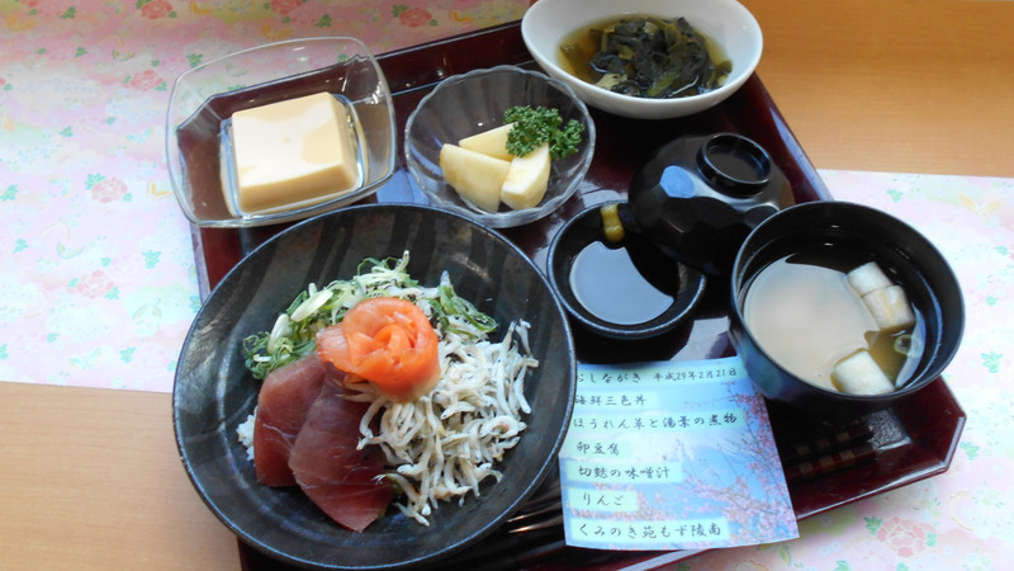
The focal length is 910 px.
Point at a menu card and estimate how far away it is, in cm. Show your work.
Pixel: (672, 461)
Edge pixels: (565, 443), (783, 479)
Size in pixels = √((783 - 565)² + (479 - 443)²) = 221 px
True size ≈ 9.7 cm
Distance = focal length × true size / size in pixels = 910 × 9.7 / 221 = 39.9 cm
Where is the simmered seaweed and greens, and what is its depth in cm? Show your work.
Pixel: (645, 57)
Edge pixels: (560, 48), (730, 67)
Size in pixels = √((730 - 560)² + (67 - 48)²) = 171 px
True size ≈ 9.9 cm
Distance = focal length × true size / size in pixels = 910 × 9.9 / 171 = 52.7 cm
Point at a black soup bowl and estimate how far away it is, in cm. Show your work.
Pixel: (851, 249)
Edge pixels: (731, 287), (962, 305)
Size in pixels = √((962 - 731)² + (305 - 287)²) = 232 px
True size ≈ 10.3 cm
Distance = focal length × true size / size in pixels = 910 × 10.3 / 232 = 40.4 cm
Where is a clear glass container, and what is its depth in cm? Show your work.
Pixel: (263, 88)
Edge pixels: (166, 156), (387, 85)
Size in pixels = √((387 - 166)² + (156 - 85)²) = 232 px
True size ≈ 13.0 cm
Distance = focal length × true size / size in pixels = 910 × 13.0 / 232 = 51.0 cm
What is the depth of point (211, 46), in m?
0.577
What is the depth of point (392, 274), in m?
0.428
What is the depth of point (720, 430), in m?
0.408
